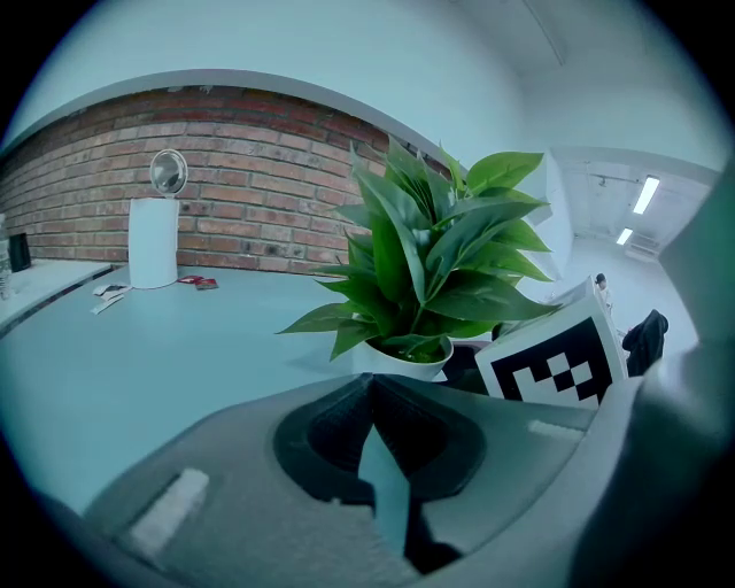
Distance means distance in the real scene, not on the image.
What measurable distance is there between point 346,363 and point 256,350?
0.416 ft

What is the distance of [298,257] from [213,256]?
12.12 inches

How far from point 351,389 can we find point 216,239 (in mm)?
675

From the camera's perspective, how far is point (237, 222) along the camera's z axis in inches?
18.87

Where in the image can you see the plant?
[431, 269]

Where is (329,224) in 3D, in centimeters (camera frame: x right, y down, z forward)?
(-15.3, -25.6, 62.9)

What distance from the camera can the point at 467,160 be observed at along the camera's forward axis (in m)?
0.66

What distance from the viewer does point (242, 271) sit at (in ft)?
1.69

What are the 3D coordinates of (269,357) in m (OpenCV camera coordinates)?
(-0.133, 0.089, 0.204)

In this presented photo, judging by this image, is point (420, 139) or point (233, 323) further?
point (420, 139)

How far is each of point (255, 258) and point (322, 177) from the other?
0.38 meters

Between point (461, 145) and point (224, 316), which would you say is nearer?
point (224, 316)

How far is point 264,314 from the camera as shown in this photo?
0.30 meters

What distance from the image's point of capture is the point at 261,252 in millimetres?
550

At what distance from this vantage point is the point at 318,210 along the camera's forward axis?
0.59m

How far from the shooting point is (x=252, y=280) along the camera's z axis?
1.510ft

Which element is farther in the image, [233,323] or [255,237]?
[255,237]

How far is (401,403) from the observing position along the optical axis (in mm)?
77
